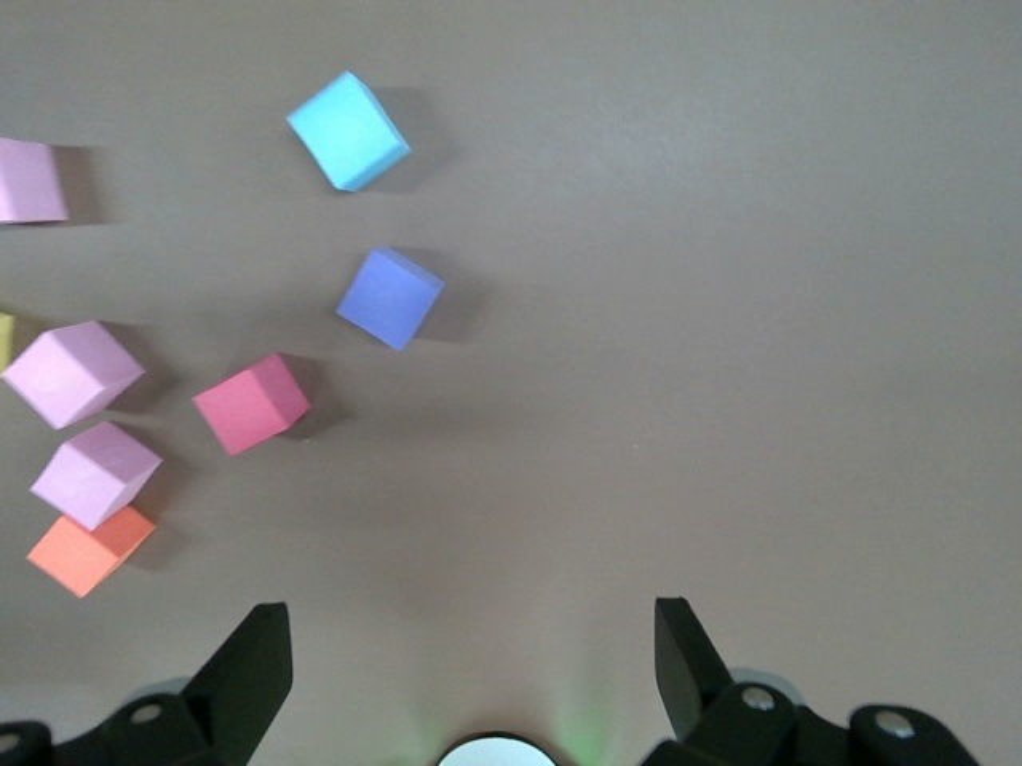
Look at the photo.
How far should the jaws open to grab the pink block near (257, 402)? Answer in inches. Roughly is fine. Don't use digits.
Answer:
two inches
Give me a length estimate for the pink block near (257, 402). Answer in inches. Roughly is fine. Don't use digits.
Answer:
three inches
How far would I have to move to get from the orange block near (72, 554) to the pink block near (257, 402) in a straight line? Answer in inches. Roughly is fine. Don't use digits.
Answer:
nine inches
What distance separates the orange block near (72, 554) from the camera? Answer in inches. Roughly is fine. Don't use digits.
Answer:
twenty-two inches
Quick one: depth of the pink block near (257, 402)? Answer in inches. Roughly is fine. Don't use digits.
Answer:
twenty inches
